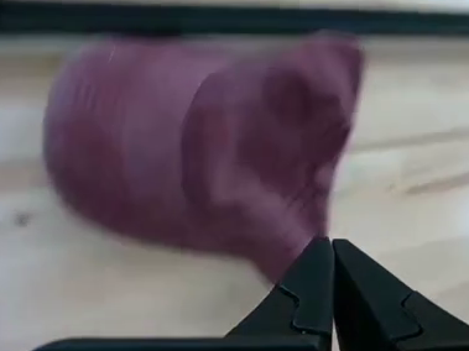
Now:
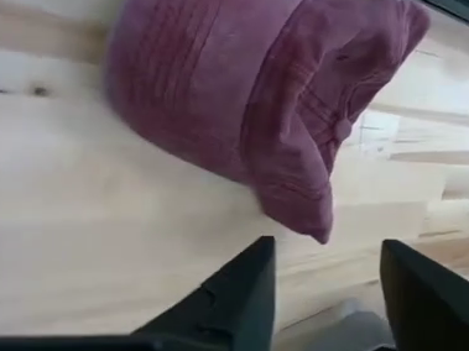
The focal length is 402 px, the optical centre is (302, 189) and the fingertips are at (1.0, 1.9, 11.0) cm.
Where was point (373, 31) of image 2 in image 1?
[287, 81]
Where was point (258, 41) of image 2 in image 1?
[170, 124]
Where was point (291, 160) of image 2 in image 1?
[241, 216]
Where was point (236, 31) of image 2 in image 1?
[145, 123]
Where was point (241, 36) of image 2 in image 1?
[151, 125]
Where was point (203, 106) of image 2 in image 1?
[142, 192]
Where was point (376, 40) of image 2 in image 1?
[298, 87]
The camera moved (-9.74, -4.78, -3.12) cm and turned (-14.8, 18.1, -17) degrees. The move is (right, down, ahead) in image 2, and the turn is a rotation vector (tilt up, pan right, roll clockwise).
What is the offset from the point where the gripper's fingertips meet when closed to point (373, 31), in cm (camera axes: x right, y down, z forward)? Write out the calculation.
Same point in image 1: (287, 81)
Lens distortion: small
With the camera's turn undone = (287, 81) rotated by (14.8, -18.1, 17) degrees = (202, -71)
Disparity in x = 202 - 373 = -171 px
Pixels from centre = 202 - 302 = -100 px
Depth = (focal length * move right - pixels from centre * move ahead) / disparity = (402 * (-9.74) - (-100) * (-3.12)) / (-171) = (-3915.48 - 312) / (-171) = -4227.48 / (-171) = 24.7 cm
Right of the camera = (x - centre x) * depth / focal length = (373 - 302) * 24.7 / 402 = 4.4 cm
Down from the camera = (y - centre y) * depth / focal length = (31 - 189) * 24.7 / 402 = -9.7 cm
Offset = (right, down, depth) - fingertips = (4.4, -9.7, 24.7) - (1.0, 1.9, 11.0) = (3.4, -11.6, 13.7) cm
Would the fingertips close on that exact spot? no
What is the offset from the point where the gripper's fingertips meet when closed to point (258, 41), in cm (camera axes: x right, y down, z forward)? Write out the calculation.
Same point in image 1: (170, 124)
Lens distortion: small
With the camera's turn undone = (170, 124) rotated by (14.8, -18.1, 17) degrees = (37, -83)
Disparity in x = 37 - 258 = -221 px
Pixels from centre = 37 - 302 = -265 px
Depth = (focal length * move right - pixels from centre * move ahead) / disparity = (402 * (-9.74) - (-265) * (-3.12)) / (-221) = (-3915.48 - 826.8) / (-221) = -4742.28 / (-221) = 21.5 cm
Right of the camera = (x - centre x) * depth / focal length = (258 - 302) * 21.5 / 402 = -2.4 cm
Down from the camera = (y - centre y) * depth / focal length = (41 - 189) * 21.5 / 402 = -7.9 cm
Offset = (right, down, depth) - fingertips = (-2.4, -7.9, 21.5) - (1.0, 1.9, 11.0) = (-3.4, -9.8, 10.5) cm
Would the fingertips close on that exact spot? no
